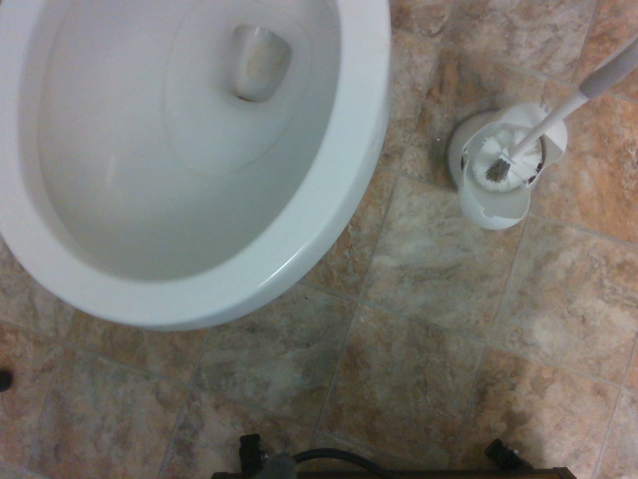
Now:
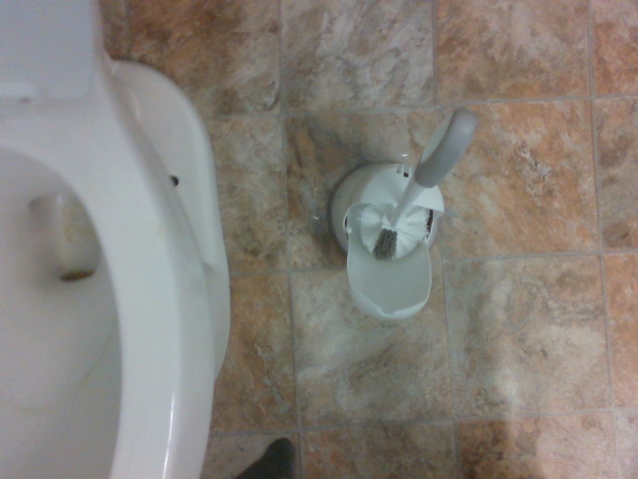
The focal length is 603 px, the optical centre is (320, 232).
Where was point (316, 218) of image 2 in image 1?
[437, 139]
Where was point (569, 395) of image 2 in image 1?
[591, 361]
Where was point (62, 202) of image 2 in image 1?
[252, 41]
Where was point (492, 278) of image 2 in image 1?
[564, 242]
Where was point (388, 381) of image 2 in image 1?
[444, 292]
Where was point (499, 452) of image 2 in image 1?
[514, 384]
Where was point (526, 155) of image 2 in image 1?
[632, 152]
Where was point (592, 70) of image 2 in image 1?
out of view
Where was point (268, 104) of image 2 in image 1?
[432, 32]
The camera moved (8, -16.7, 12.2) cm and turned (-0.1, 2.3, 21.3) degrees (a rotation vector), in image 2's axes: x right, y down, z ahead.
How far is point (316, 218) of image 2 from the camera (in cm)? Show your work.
In image 1: (437, 139)
Lens distortion: small
With the camera's turn undone = (437, 139) rotated by (0.1, -2.3, -21.3) degrees = (371, 107)
Shift in y = 107 - 218 = -111 px
Pixels from centre = 107 - 232 = -125 px
Depth = (focal length × move down - pixels from centre × move ahead) / shift = (603 × (-16.7) - (-125) × 12.2) / (-111) = (-10070.1 - (-1525)) / (-111) = -8545.1 / (-111) = 77.0 cm
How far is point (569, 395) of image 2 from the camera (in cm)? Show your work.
In image 1: (591, 361)
Lens distortion: small
With the camera's turn undone = (591, 361) rotated by (0.1, -2.3, -21.3) degrees = (590, 257)
Shift in y = 257 - 395 = -138 px
Pixels from centre = 257 - 232 = 25 px
Depth = (focal length × move down - pixels from centre × move ahead) / shift = (603 × (-16.7) - 25 × 12.2) / (-138) = (-10070.1 - 305) / (-138) = -10375.1 / (-138) = 75.2 cm
